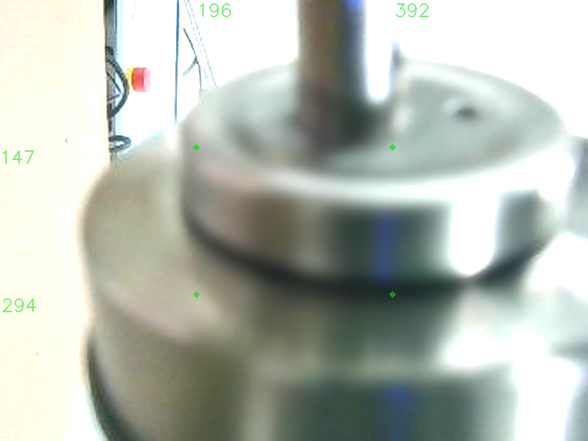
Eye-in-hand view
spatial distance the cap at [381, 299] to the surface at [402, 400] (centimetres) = 2.1
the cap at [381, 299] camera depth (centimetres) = 16.4
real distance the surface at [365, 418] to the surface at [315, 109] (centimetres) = 6.5
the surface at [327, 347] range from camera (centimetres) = 15.3
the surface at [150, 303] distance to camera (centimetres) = 16.3
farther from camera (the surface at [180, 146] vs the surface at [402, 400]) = surface at [180, 146]
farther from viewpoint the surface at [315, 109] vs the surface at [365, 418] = surface at [315, 109]
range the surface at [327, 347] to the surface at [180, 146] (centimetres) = 6.6
